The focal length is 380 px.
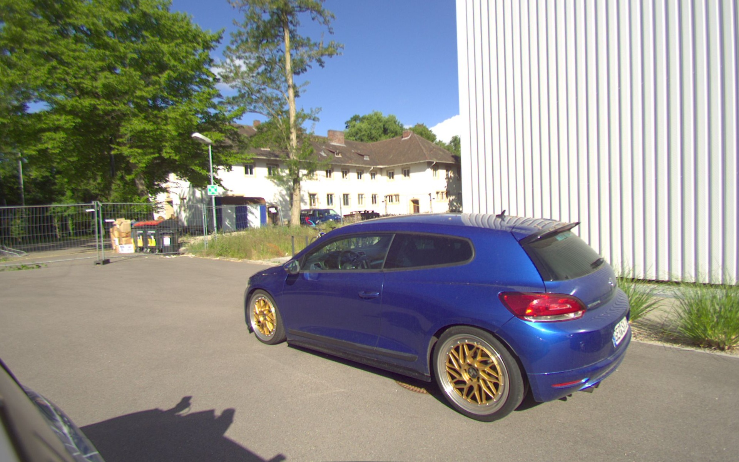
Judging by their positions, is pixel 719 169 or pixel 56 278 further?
pixel 56 278

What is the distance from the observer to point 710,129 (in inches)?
204

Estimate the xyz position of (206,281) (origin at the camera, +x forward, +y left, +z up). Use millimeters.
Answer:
(8348, 3419, -1085)

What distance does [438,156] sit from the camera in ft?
168

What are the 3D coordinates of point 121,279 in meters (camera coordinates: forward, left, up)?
(8.86, 5.60, -1.12)

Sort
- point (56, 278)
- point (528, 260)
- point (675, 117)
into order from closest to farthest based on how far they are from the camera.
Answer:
point (528, 260) < point (675, 117) < point (56, 278)

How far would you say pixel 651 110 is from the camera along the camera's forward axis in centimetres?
561

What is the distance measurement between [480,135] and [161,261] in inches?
429

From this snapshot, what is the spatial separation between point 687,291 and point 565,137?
3418mm

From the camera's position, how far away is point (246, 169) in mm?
43249

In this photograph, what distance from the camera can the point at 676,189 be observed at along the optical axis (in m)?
5.50

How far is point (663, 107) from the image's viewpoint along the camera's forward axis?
5589 mm

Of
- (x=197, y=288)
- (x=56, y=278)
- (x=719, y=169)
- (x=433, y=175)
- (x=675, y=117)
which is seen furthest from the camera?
(x=433, y=175)

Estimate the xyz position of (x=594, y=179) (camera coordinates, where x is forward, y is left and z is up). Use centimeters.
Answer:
(619, -371, 78)

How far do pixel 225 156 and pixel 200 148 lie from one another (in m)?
2.47

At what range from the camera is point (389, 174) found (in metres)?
57.4

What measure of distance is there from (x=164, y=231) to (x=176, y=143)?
179 inches

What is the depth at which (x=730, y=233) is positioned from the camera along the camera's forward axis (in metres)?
5.13

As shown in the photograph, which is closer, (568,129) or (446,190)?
(568,129)

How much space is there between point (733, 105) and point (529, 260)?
489cm

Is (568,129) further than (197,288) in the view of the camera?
No

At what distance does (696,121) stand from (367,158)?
5014 cm

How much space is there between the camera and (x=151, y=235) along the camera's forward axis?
1637 centimetres
